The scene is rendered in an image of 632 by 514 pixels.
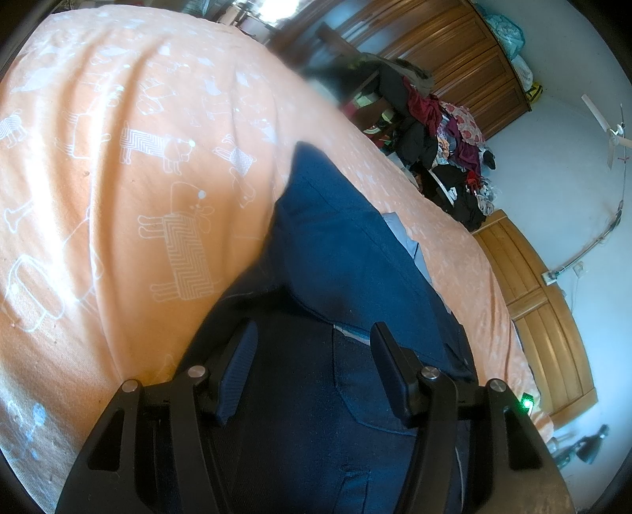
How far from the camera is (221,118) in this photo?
0.203m

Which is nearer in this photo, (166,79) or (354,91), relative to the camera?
(166,79)

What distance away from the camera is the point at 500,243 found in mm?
1378

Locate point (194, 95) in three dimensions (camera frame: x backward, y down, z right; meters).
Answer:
(-0.185, -0.173, -0.124)

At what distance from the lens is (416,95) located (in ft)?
4.067

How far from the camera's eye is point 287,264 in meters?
0.173

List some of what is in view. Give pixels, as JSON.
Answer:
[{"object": "room stand wooden wardrobes", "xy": [454, 50]}, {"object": "dark blue garment", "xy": [340, 244]}]

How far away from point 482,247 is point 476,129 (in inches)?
42.65

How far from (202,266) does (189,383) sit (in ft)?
0.242

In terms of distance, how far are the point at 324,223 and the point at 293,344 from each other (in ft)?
0.432

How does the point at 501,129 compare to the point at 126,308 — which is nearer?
the point at 126,308

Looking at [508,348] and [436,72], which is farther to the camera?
[436,72]

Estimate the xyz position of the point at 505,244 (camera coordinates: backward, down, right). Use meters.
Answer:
(-1.340, -0.130, 1.354)

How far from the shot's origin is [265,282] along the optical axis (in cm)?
14.9

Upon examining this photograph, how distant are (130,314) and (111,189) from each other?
0.210ft

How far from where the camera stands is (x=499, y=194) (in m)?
1.561

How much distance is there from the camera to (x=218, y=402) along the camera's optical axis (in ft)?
0.207

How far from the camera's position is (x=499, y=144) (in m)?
1.757
